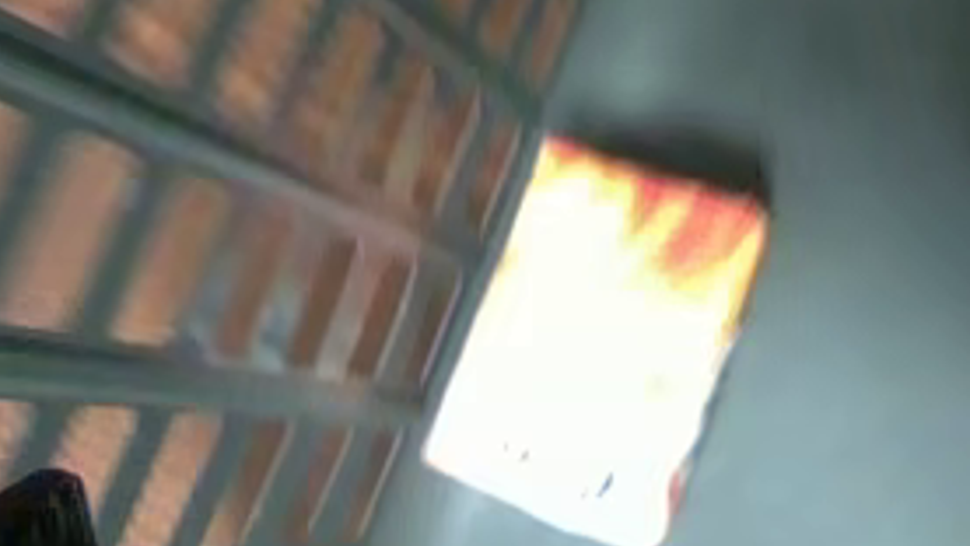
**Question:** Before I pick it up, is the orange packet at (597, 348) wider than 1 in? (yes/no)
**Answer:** Yes

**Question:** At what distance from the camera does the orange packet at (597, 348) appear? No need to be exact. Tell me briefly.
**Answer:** The camera is separated from the orange packet at (597, 348) by 24 cm.

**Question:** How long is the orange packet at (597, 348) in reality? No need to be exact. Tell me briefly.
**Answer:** From one end to the other, the orange packet at (597, 348) is roughly 7 cm.

